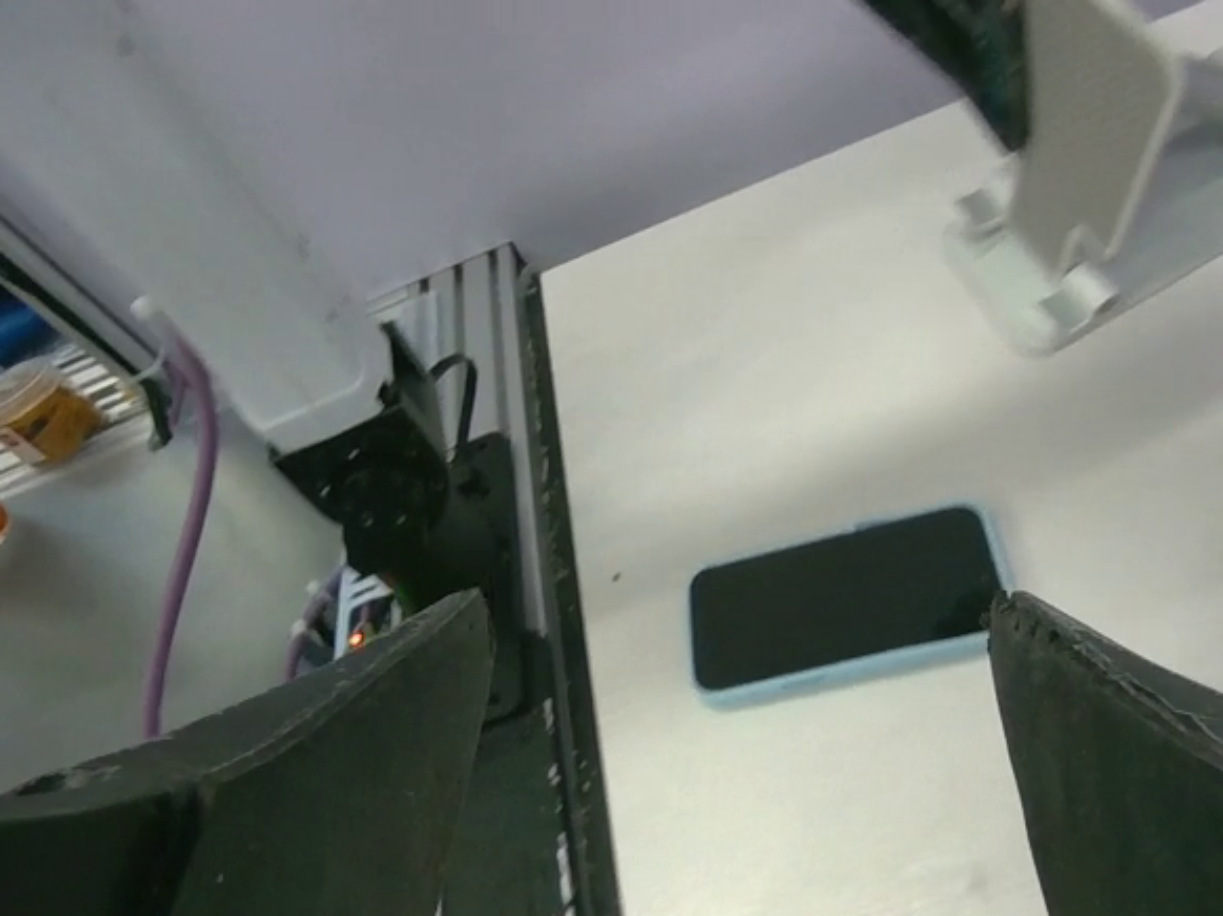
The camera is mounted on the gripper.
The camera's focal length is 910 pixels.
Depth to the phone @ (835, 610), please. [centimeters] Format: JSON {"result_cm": 41.6}
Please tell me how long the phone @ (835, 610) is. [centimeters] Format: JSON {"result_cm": 14.5}
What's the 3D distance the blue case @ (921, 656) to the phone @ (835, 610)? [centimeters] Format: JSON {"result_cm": 4.5}
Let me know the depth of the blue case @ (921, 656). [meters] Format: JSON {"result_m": 0.393}
